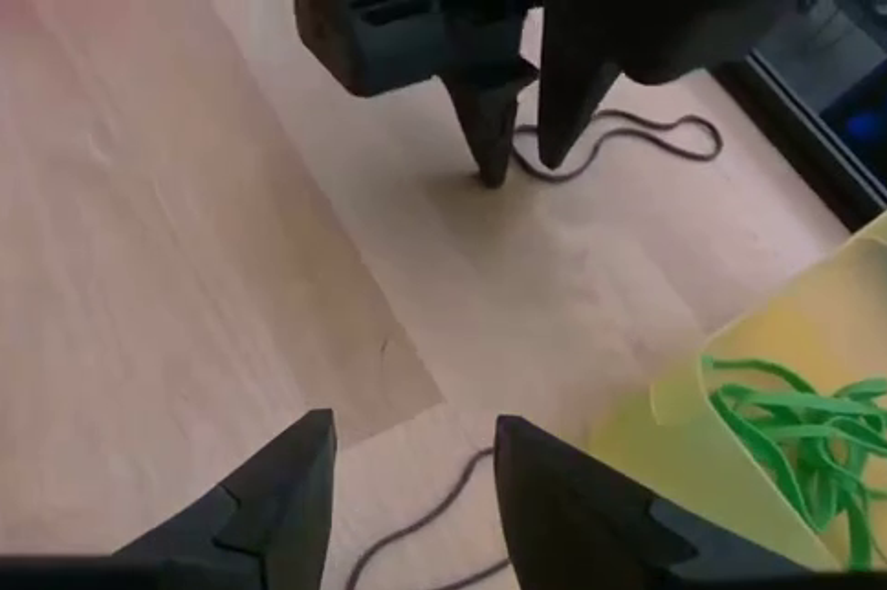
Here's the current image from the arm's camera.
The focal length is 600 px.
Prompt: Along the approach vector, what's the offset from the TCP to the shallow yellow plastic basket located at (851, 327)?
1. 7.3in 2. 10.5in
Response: 1. 7.3in

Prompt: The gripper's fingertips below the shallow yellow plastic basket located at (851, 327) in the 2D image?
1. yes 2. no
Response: 1. yes

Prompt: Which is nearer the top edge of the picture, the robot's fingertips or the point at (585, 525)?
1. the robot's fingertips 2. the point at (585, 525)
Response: 1. the robot's fingertips

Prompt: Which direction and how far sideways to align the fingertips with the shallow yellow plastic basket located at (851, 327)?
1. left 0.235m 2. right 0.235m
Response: 2. right 0.235m

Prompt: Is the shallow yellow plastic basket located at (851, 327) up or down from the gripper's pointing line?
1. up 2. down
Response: 2. down

